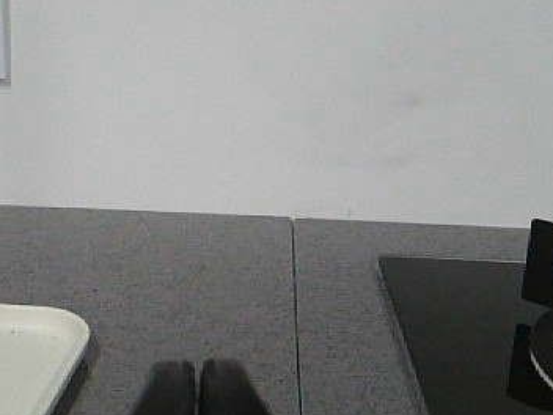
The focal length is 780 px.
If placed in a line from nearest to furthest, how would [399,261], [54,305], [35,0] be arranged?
[54,305]
[399,261]
[35,0]

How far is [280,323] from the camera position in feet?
1.561

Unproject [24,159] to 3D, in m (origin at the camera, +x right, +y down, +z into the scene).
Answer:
(-0.221, -0.043, 0.664)

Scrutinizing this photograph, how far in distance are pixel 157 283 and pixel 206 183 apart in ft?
0.541

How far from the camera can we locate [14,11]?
0.629 meters

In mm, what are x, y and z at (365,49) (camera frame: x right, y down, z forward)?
(72, -129, 646)

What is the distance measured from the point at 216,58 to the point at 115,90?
0.090m

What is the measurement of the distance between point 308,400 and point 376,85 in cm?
34.0

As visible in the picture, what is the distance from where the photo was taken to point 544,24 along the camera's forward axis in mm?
643

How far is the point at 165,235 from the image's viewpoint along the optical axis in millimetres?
629

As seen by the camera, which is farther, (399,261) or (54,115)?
(54,115)

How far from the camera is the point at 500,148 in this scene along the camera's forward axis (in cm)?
67.1

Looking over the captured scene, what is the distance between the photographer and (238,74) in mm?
649

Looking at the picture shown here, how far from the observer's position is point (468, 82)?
65.5 centimetres

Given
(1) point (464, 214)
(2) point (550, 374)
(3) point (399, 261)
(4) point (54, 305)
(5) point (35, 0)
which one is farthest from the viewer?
(1) point (464, 214)

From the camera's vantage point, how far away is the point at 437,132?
26.21 inches

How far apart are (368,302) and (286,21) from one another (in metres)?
0.252

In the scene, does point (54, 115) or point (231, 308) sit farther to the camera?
point (54, 115)

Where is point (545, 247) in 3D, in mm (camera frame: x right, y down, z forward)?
(163, 25, 494)

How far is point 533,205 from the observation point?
0.685 m

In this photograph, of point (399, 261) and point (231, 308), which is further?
point (399, 261)

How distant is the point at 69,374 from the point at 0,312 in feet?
0.287
